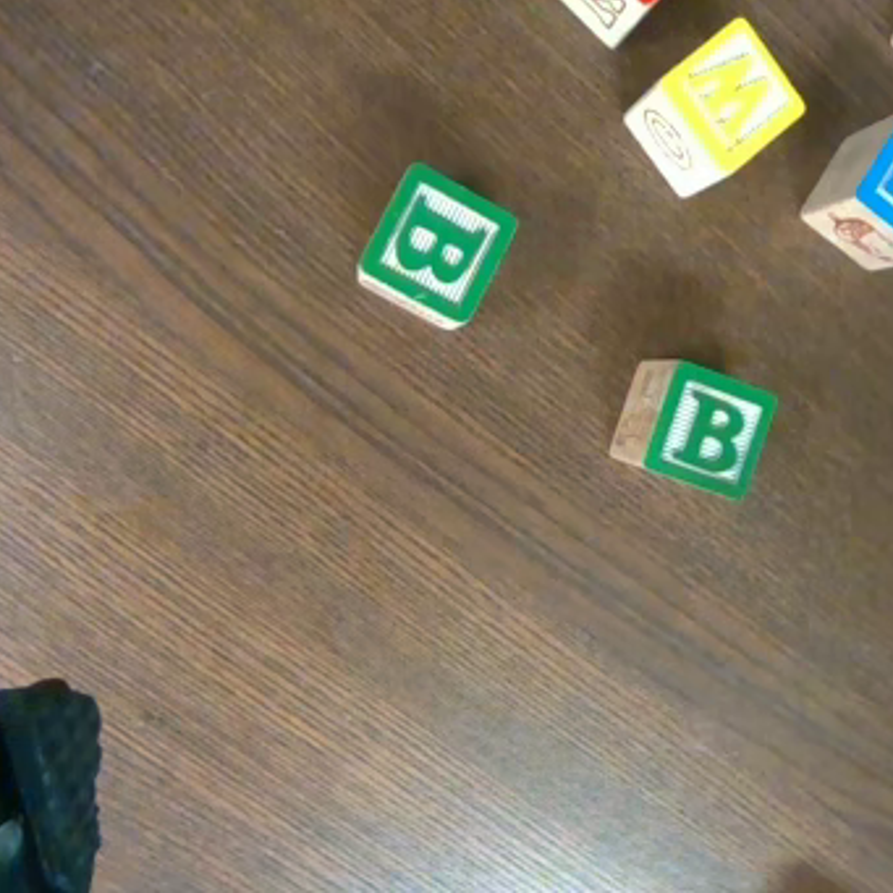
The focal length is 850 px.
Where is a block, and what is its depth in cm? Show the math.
Location: (721, 106)
Endpoints: (652, 162), (774, 64)
Size in the image = √((774 − 652)² + (162 − 64)²) = 156 px
Actual size ≈ 4.0 cm
Distance = focal length × actual size / size in the image = 850 × 4.0 / 156 = 21.8 cm
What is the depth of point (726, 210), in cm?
25.0
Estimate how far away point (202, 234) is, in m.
0.225
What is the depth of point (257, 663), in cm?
23.4
